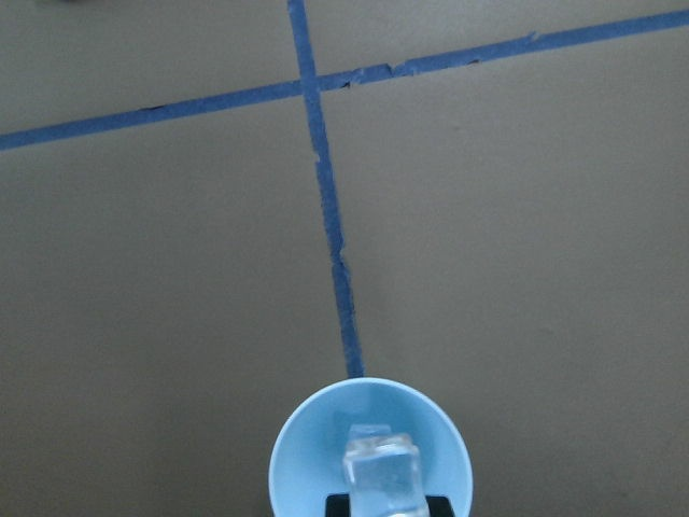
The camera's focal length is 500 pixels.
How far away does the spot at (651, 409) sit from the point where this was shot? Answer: I'd estimate 26.4 cm.
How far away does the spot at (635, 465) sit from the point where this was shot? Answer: I'd estimate 26.1 cm.
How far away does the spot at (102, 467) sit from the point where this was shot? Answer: I'd estimate 27.9 cm.
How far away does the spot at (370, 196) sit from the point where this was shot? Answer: I'd estimate 28.6 cm.
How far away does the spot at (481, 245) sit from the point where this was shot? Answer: I'd estimate 27.9 cm.
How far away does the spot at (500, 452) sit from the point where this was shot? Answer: I'd estimate 26.6 cm.
